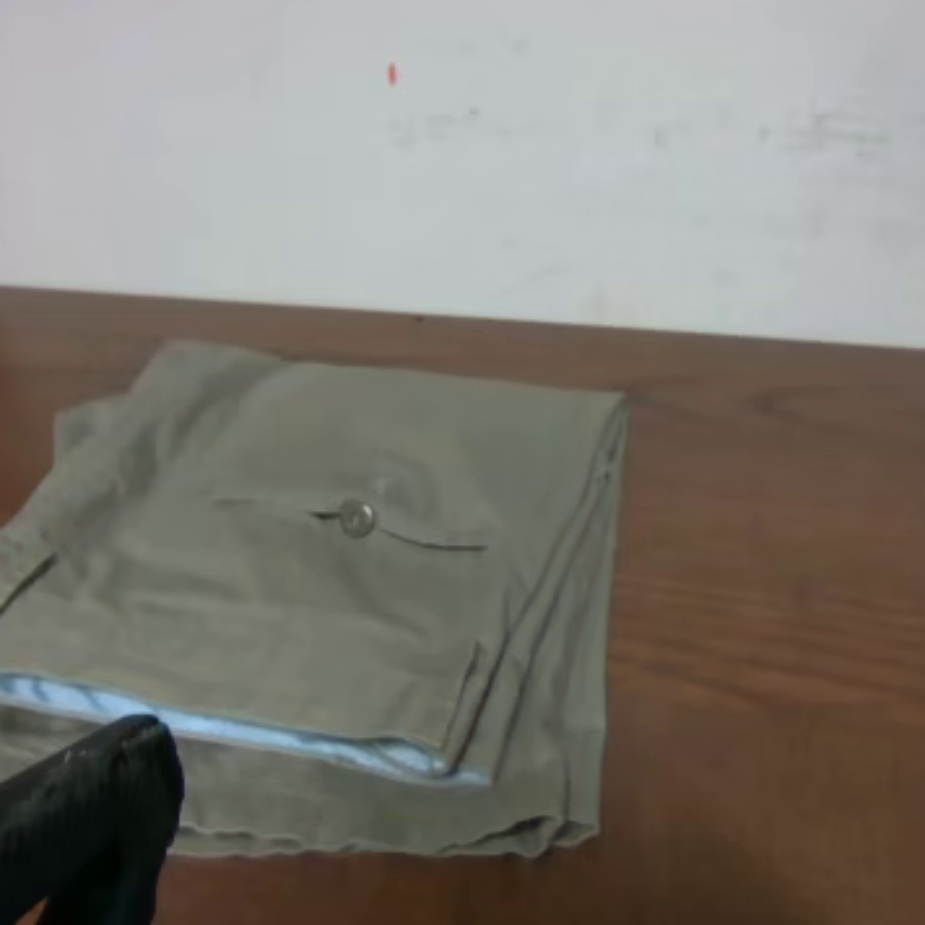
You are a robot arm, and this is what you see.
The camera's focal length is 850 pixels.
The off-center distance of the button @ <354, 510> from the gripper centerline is 9.9 cm to the left.
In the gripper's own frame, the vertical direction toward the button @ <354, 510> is down.
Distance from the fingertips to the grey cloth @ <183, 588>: 27.7 cm.
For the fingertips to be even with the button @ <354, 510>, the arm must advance 25.2 cm.
